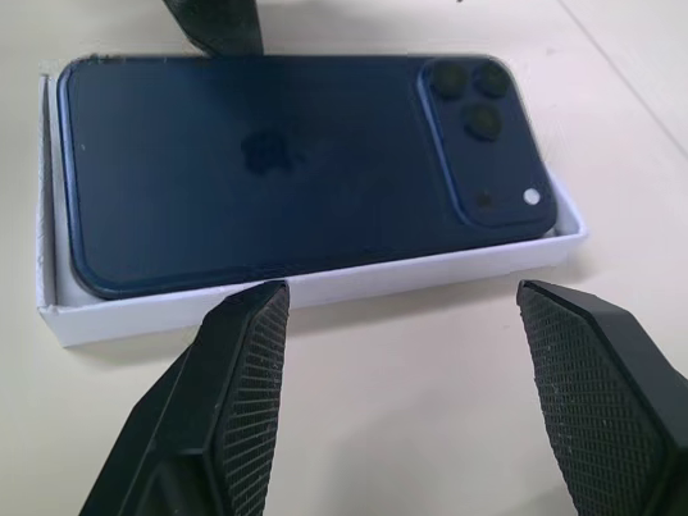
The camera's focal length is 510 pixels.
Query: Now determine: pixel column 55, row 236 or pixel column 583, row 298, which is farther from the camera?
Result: pixel column 55, row 236
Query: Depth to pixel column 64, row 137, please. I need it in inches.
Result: 5.8 inches
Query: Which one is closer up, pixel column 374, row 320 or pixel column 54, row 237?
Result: pixel column 54, row 237
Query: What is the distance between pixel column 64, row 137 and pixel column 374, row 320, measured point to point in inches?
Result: 4.3 inches
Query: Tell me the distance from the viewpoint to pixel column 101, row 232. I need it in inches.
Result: 5.5 inches
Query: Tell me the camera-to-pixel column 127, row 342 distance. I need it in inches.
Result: 5.9 inches
